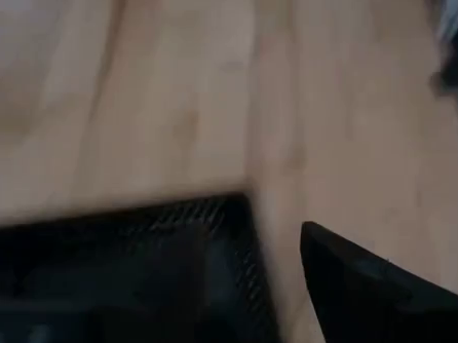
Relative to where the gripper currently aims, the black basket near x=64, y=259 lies 122 mm left and 69 mm down.
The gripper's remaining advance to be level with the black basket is 94 mm.
